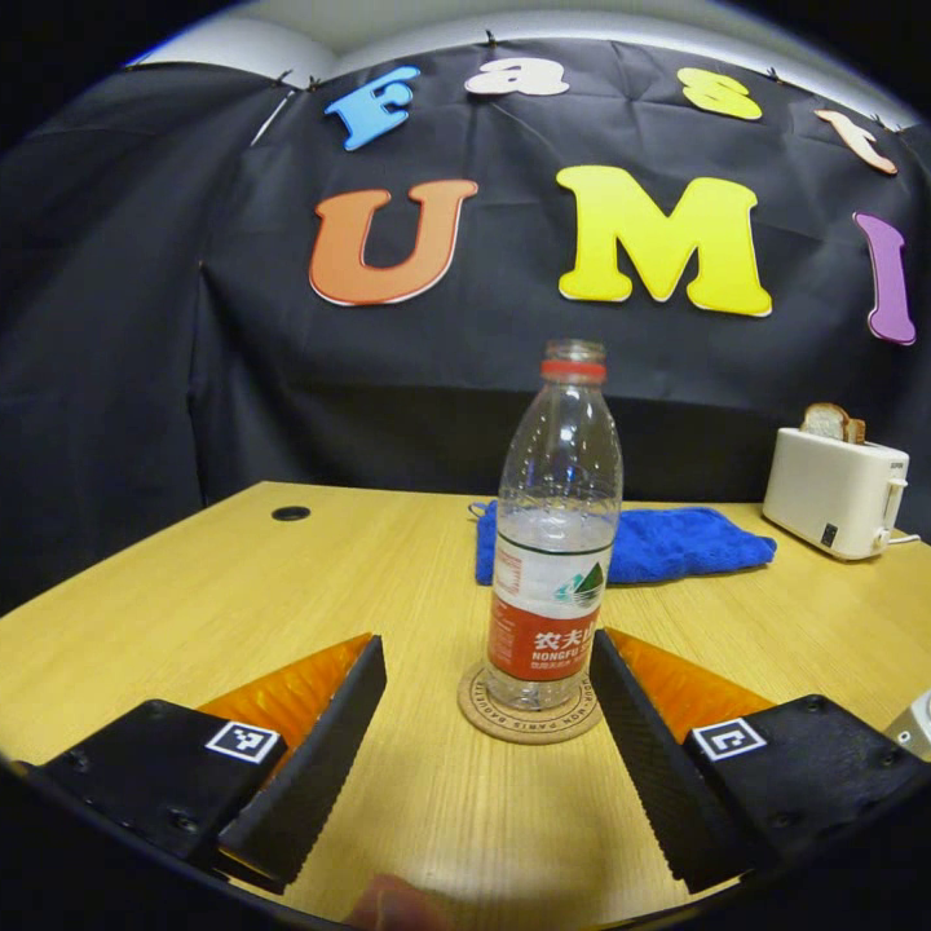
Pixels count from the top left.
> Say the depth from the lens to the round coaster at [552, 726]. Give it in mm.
174
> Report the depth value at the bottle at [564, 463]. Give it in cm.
16.1
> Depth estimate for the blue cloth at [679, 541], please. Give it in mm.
375
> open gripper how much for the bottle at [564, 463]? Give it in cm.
5.2
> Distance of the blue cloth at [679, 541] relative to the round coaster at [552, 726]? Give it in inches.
10.3
